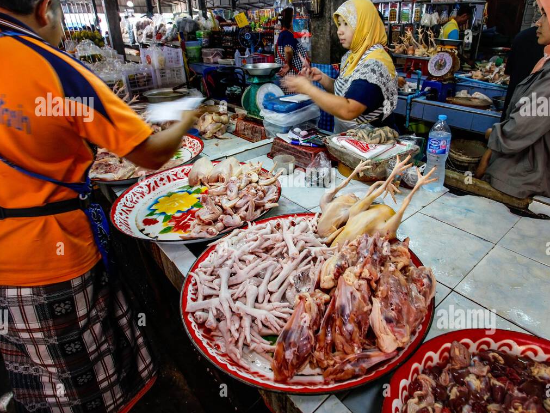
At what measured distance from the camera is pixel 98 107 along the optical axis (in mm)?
1369

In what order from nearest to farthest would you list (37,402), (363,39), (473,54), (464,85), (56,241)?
(56,241) → (37,402) → (363,39) → (464,85) → (473,54)

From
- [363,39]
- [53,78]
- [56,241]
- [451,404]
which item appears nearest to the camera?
[451,404]

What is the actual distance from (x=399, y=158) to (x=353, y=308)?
4.68ft

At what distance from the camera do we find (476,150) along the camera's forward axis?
15.3 feet

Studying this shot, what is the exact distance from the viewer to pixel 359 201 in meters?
1.77

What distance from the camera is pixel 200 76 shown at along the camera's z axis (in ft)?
19.7

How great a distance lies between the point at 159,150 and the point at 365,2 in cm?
227

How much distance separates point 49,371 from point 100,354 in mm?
235

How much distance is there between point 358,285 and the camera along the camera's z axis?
1.28m

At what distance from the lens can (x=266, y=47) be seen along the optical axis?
8.52 m

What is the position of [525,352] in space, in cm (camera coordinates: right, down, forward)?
(92, 54, 110)

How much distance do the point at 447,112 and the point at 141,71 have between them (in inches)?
200

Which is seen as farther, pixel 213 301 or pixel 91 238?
pixel 91 238

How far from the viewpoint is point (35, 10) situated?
143 centimetres

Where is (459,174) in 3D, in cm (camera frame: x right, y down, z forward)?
(149, -26, 245)

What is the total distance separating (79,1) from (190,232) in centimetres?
3450

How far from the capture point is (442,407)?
39.3 inches

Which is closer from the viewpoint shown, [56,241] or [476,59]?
[56,241]

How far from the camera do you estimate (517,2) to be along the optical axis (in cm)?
1153

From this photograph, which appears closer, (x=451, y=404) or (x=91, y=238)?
(x=451, y=404)

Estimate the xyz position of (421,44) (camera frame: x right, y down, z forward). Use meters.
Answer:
(3.73, -4.08, 7.75)

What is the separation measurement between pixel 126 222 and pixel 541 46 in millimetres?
4828
